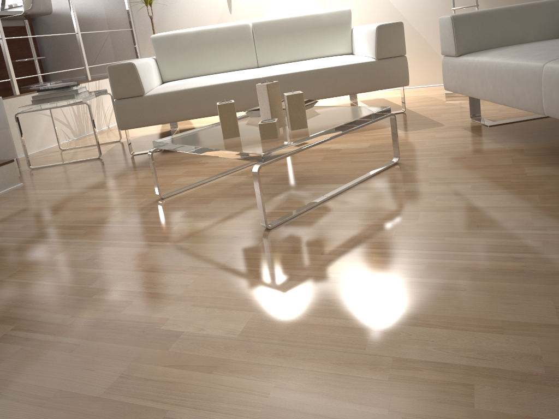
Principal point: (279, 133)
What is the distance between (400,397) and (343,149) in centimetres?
165

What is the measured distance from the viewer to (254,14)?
4377mm

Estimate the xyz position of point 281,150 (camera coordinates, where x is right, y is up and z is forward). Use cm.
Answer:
(1, -6, 157)

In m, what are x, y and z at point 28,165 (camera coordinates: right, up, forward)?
(-1.60, -0.20, 3.04)

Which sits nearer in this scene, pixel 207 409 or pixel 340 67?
pixel 207 409

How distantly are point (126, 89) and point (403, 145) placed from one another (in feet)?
5.25

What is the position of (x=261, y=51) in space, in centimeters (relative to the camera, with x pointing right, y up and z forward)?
(-13, 58, 341)

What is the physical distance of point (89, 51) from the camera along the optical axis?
514 centimetres

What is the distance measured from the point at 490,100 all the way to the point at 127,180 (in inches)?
69.4

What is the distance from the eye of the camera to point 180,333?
1.06 metres

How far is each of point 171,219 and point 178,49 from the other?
1877 millimetres

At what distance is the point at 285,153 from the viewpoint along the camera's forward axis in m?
1.58

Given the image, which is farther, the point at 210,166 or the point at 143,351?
the point at 210,166

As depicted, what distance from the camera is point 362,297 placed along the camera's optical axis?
1092mm

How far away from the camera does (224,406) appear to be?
83 cm

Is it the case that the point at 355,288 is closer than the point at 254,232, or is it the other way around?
the point at 355,288

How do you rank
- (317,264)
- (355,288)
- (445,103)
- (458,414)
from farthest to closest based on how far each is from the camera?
(445,103), (317,264), (355,288), (458,414)

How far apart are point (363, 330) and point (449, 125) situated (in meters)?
1.82

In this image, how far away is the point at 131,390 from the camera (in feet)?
2.96

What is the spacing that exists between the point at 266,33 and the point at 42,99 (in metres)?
1.55

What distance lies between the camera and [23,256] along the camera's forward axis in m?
1.63

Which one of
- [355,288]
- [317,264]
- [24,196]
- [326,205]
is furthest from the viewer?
[24,196]

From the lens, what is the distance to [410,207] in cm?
156
